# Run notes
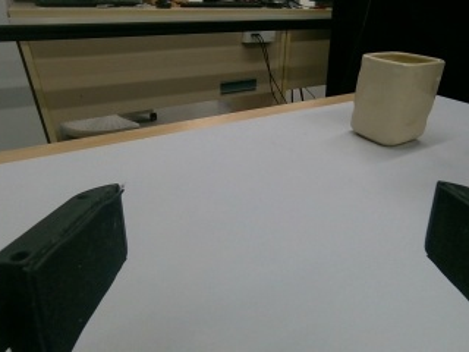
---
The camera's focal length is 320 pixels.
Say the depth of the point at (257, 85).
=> Around 169.4 cm.
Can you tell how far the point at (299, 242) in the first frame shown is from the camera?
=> Around 25.7 cm.
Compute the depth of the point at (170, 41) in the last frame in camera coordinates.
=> Around 138.2 cm.
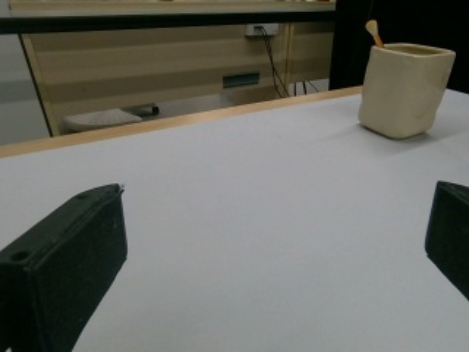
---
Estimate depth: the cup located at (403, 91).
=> Around 38.1 cm.
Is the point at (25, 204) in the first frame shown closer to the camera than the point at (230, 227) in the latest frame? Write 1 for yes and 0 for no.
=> 0
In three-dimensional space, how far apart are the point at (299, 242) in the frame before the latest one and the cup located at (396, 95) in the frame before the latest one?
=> Around 24.8 cm.
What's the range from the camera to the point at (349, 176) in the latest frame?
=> Around 33.4 cm.
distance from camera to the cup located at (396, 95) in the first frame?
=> Around 38.5 cm.
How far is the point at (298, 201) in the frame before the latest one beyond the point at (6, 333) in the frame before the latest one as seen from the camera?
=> Around 25.1 cm.
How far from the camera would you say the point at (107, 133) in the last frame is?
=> Around 48.7 cm.
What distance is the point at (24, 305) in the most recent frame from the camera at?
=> Around 5.7 cm.
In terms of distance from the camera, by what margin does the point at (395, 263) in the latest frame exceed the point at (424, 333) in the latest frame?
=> Around 4.8 cm.
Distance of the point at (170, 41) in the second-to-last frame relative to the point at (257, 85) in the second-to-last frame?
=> Around 51.5 cm.
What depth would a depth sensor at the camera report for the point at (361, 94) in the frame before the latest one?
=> Around 42.1 cm.
